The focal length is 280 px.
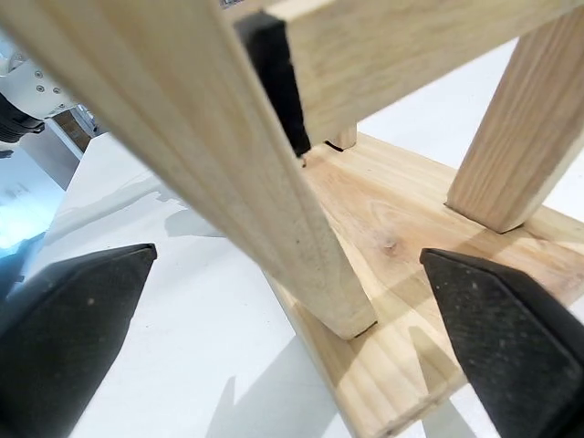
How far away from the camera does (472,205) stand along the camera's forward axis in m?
0.155

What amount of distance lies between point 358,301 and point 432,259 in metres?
0.033

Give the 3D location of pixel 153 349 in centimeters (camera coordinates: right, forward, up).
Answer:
(-8.5, 17.1, -7.1)

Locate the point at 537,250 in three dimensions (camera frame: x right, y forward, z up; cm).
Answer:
(11.3, 12.7, -0.7)

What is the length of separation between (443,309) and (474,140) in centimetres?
10.9

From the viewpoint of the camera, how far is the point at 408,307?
0.120 m

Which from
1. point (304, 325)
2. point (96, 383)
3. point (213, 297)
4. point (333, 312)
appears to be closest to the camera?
point (96, 383)

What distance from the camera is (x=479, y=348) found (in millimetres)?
70

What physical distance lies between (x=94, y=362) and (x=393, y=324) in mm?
107

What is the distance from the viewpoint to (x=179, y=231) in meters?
0.257

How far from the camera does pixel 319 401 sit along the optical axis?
12.3cm

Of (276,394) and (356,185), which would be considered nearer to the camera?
(276,394)

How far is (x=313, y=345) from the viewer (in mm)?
132

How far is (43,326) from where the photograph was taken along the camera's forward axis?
5.5cm

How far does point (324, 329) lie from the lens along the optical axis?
0.137m

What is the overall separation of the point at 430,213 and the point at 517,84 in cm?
6.9

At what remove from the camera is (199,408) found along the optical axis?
138 mm

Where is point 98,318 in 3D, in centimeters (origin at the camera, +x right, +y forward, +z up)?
(-4.9, 7.0, -2.1)

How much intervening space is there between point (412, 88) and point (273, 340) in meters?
0.132

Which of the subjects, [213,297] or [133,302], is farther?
[213,297]

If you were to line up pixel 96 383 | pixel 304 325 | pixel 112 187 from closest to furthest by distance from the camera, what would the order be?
1. pixel 96 383
2. pixel 304 325
3. pixel 112 187

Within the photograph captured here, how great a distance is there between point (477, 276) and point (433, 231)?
8.6 cm
